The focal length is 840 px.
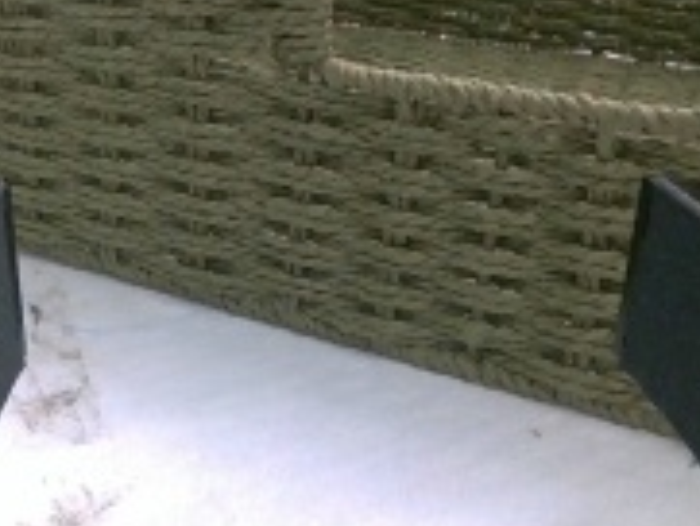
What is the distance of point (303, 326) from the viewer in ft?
0.724

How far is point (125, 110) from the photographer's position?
0.213 m

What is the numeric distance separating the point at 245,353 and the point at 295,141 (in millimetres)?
56

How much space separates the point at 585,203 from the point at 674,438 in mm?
58

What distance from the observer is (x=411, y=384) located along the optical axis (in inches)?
8.21

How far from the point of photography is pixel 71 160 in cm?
22.6

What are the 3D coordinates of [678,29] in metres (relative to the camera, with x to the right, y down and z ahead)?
(0.140, -0.101, 0.375)

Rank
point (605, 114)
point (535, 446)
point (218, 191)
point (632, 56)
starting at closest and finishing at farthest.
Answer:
1. point (605, 114)
2. point (535, 446)
3. point (218, 191)
4. point (632, 56)

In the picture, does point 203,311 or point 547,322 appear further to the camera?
point 203,311

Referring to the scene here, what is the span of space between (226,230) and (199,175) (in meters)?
0.016

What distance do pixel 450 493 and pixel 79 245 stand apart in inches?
4.97

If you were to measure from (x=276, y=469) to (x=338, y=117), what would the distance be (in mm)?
81

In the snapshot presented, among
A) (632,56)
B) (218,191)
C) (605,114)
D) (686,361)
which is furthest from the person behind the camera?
(632,56)

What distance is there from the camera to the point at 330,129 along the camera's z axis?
19.6cm

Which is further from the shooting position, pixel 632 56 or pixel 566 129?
pixel 632 56

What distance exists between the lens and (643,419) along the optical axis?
0.648 feet

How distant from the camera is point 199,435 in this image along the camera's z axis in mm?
188

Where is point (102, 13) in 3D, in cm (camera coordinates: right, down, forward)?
(-6.3, -6.3, 20.3)

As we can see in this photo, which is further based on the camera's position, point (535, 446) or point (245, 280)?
point (245, 280)

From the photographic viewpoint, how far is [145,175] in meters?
0.221

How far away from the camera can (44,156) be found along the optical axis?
0.754 ft

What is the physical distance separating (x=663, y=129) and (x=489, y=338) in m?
0.062

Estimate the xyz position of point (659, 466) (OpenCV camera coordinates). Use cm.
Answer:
(6.5, 4.3, 19.0)
